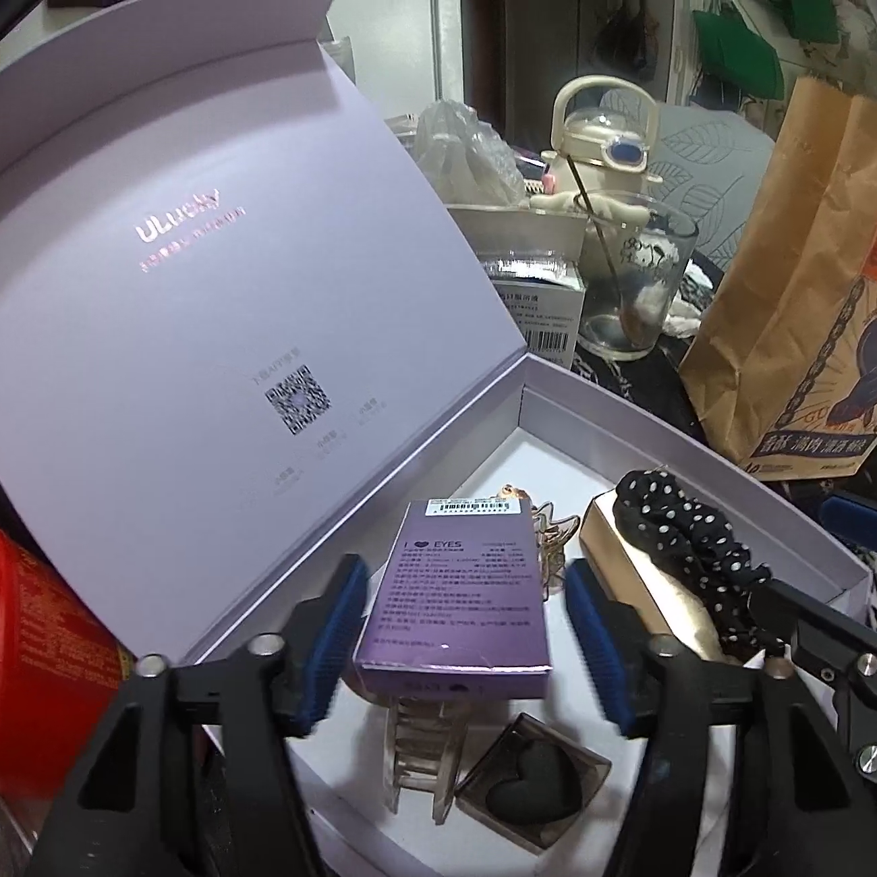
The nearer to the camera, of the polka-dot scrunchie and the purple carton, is the purple carton.
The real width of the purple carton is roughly 4.8 cm.
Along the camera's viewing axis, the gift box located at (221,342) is 12.3 cm out.
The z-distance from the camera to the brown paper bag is 17.2 cm.
